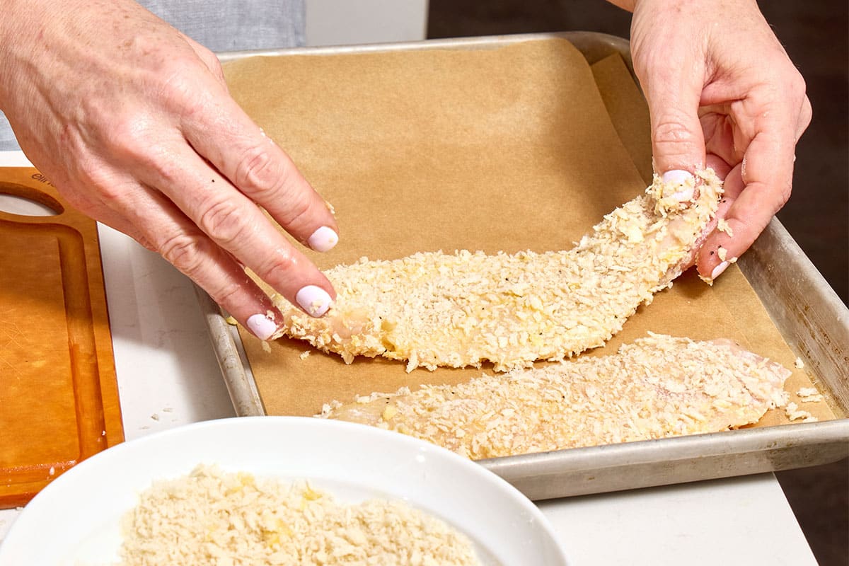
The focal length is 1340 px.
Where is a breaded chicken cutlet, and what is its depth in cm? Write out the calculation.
Position in the image: (585, 399)
Endpoints: (323, 416), (789, 375)
Apparent span = sqrt((789 - 323)**2 + (416 - 375)**2) = 468 px
Real span ~ 18.7 cm
Depth = focal length * real span / apparent span = 1340 * 18.7 / 468 = 53.5 cm
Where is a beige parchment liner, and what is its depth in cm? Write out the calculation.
Position in the image: (470, 187)
Endpoints: (233, 94), (831, 412)
Apparent span = sqrt((831 - 233)**2 + (412 - 94)**2) = 677 px
Real span ~ 35.6 cm
Depth = focal length * real span / apparent span = 1340 * 35.6 / 677 = 70.5 cm
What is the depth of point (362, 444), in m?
0.46
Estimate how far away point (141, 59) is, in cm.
50.8
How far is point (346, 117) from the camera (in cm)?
72.6
